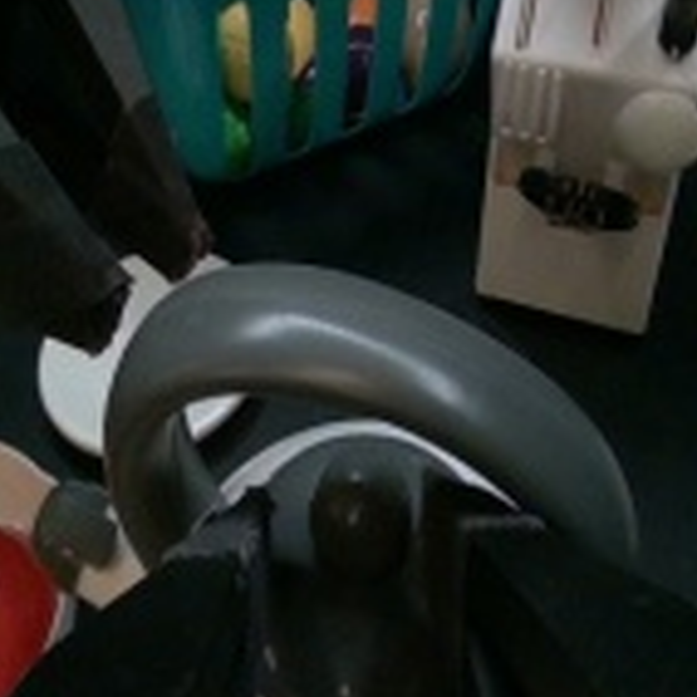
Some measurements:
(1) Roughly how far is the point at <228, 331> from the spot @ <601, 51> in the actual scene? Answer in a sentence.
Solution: The distance is about 20.2 cm.
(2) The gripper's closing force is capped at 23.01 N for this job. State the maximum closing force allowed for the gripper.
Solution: 23.01 N
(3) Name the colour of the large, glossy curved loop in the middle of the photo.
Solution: Grey
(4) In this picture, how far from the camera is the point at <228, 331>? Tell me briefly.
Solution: Maybe 12.3 cm.
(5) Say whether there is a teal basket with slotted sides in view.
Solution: Yes, a teal slotted basket is at the top of the photo.
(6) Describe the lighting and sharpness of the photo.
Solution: Dim and blurry
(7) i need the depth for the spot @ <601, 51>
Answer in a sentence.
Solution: The depth is 27.8 cm.
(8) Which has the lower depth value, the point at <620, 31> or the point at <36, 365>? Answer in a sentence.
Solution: That's the point at <620, 31>.
